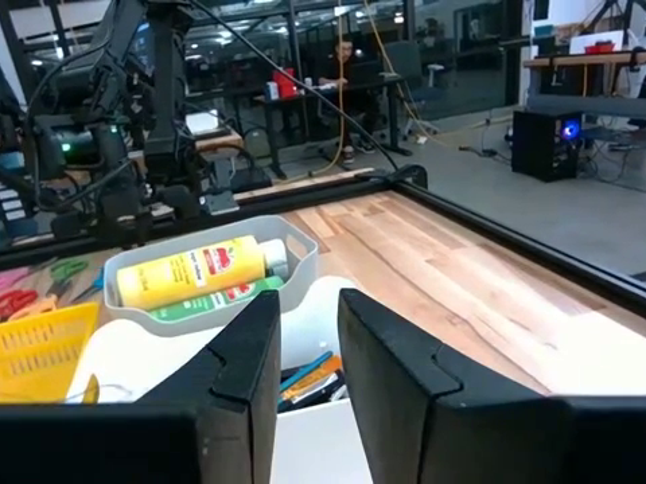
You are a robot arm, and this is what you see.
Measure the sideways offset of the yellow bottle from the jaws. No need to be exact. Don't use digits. Left: eleven centimetres
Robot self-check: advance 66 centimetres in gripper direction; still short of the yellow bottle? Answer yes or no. No
